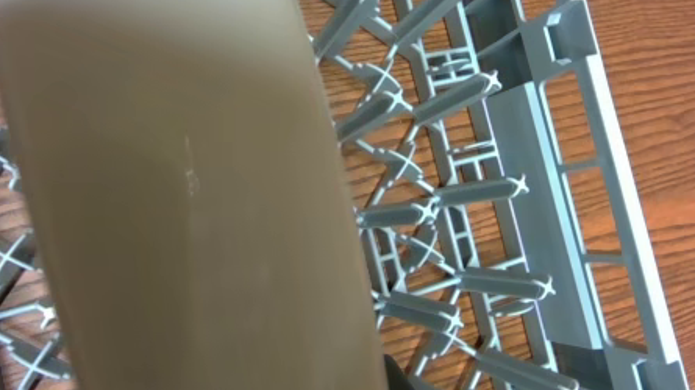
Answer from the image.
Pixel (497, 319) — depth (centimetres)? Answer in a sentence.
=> The depth of pixel (497, 319) is 32.8 centimetres.
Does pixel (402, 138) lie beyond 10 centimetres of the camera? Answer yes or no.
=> yes
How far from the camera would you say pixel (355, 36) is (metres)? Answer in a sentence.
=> The z-distance from the camera to pixel (355, 36) is 0.322 metres.
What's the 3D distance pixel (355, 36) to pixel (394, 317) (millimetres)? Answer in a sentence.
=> The distance of pixel (355, 36) from pixel (394, 317) is about 176 millimetres.
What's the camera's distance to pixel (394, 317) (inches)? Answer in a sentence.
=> Pixel (394, 317) appears at a camera distance of 11.8 inches.
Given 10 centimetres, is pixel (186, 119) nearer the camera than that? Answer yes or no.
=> yes
